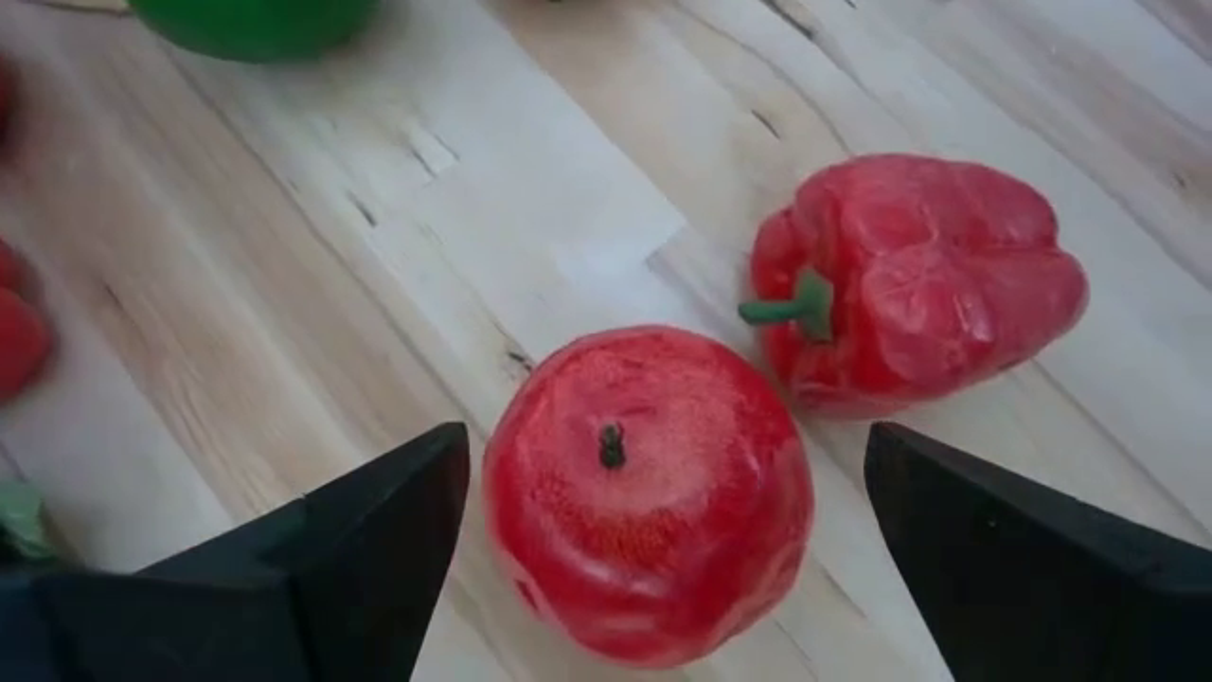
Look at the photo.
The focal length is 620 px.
the small red fruit @ (650, 482) span across ... 3 in
the red pepper @ (919, 285) camera depth ... 5 in
Distance (the red pepper @ (919, 285), the small red fruit @ (650, 482)) ... 3 in
